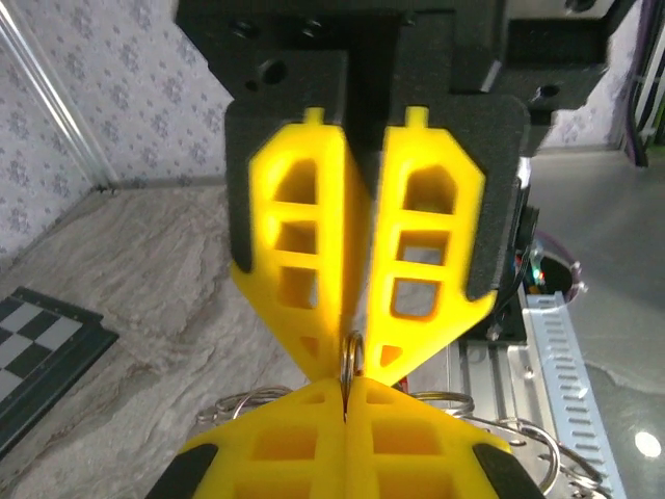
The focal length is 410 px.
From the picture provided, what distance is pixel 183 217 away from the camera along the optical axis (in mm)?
713

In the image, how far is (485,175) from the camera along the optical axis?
0.258 ft

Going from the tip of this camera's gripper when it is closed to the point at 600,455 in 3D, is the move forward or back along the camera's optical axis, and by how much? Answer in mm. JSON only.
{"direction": "forward", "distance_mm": 243}

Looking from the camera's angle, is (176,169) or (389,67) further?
(176,169)

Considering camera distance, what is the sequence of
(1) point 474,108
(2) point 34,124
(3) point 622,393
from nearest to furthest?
(1) point 474,108 → (3) point 622,393 → (2) point 34,124

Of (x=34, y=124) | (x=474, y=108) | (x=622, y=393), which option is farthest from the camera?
(x=34, y=124)

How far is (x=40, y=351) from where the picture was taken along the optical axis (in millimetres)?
468

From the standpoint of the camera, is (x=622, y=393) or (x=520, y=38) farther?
(x=622, y=393)

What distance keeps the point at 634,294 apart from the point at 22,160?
3.205 ft

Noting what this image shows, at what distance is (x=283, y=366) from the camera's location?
451 millimetres

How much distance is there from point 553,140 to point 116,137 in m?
0.840

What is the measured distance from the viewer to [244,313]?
52.0cm

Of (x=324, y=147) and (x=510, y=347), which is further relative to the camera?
(x=510, y=347)

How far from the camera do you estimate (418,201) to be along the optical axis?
0.305ft

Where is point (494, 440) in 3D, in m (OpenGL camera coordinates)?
(0.025, -0.030, -0.064)

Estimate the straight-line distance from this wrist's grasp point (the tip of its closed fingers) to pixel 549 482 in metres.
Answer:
0.313

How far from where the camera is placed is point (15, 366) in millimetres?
457

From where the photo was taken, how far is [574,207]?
573 millimetres

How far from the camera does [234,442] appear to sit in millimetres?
64

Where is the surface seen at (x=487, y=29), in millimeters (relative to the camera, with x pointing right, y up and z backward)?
(28, 41, -74)

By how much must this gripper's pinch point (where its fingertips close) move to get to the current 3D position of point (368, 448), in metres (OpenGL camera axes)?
(0.003, 0.004, 0.030)

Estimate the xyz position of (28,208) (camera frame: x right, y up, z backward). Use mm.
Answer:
(-574, 78, -748)

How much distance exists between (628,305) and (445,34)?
0.479 m

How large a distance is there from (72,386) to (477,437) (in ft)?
1.784

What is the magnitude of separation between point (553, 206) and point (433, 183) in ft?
1.892

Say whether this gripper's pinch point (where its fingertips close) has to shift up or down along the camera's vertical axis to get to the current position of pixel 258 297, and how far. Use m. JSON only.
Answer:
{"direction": "up", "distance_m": 0.024}
